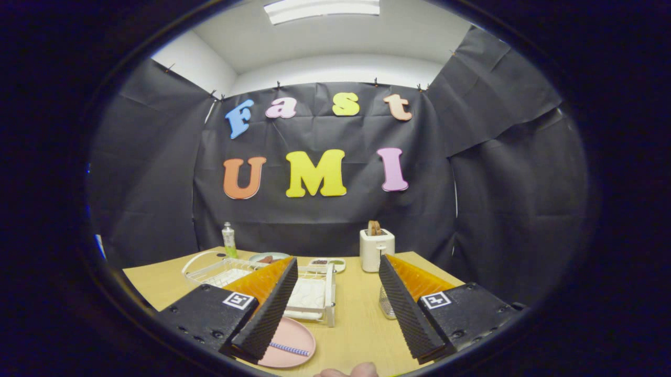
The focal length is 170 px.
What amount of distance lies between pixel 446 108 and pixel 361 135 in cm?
65.8

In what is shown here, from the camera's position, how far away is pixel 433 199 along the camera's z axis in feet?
3.03

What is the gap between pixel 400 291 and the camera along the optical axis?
8.2cm

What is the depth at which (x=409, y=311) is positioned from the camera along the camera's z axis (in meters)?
0.06

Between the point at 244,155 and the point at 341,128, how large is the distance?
652mm

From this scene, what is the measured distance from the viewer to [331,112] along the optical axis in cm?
99.6

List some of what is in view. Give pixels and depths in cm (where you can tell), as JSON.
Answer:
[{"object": "dish rack", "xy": [314, 292], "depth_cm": 39.4}, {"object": "table", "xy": [356, 324]}]

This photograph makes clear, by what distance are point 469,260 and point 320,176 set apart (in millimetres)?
1070

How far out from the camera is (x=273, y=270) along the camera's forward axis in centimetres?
11.1

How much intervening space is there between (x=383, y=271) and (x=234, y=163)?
1131 millimetres

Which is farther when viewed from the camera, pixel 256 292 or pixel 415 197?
pixel 415 197

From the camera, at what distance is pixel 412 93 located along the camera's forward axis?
1.02 metres

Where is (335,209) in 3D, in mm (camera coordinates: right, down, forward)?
(-28, 107, 930)

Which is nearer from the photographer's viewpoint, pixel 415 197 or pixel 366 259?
pixel 366 259

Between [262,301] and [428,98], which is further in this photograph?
[428,98]

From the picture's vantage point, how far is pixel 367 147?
978mm

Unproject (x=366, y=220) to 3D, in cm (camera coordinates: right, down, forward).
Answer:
(14.7, 17.5, 92.6)

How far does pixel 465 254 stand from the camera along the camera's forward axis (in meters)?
0.73
